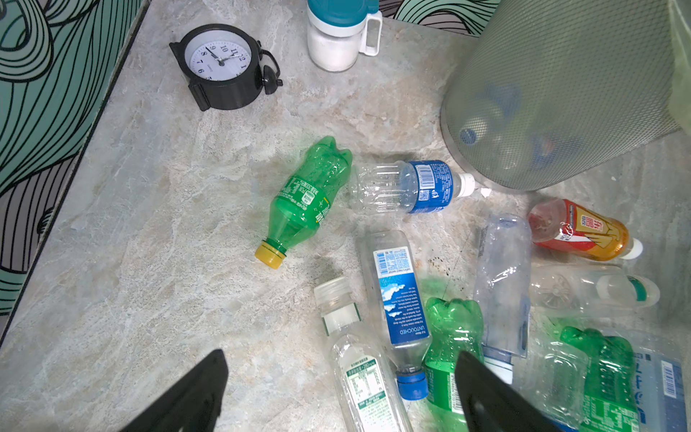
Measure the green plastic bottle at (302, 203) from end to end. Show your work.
True span: about 14.8 cm
Opposite edges: (263, 262), (338, 150)
Apparent span = sqrt((338 - 263)^2 + (262 - 150)^2) = 135 px
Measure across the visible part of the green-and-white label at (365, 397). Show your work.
True span: about 2.9 cm
Opposite edges: (354, 401), (385, 392)
Apparent span = sqrt((385 - 354)^2 + (401 - 392)^2) = 32 px
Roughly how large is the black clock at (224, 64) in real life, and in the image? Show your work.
True span: about 10.6 cm
Opposite edges: (189, 81), (261, 48)
Apparent span = sqrt((261 - 189)^2 + (81 - 48)^2) = 79 px
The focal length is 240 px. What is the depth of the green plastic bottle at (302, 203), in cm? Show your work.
Depth = focal length * true span / apparent span = 240 * 14.8 / 135 = 26.3 cm
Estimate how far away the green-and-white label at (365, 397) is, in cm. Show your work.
Depth = focal length * true span / apparent span = 240 * 2.9 / 32 = 21.8 cm
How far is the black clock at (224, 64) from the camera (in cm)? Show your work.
Depth = focal length * true span / apparent span = 240 * 10.6 / 79 = 32.2 cm
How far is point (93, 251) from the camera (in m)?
0.277
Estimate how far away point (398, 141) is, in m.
0.376
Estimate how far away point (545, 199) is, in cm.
38.3
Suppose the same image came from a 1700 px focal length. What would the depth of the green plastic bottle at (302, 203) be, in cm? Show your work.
Depth = focal length * true span / apparent span = 1700 * 14.8 / 135 = 186.4 cm
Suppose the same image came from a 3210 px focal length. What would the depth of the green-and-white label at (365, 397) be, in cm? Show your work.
Depth = focal length * true span / apparent span = 3210 * 2.9 / 32 = 290.9 cm
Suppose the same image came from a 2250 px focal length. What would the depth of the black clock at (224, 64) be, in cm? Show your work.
Depth = focal length * true span / apparent span = 2250 * 10.6 / 79 = 301.9 cm
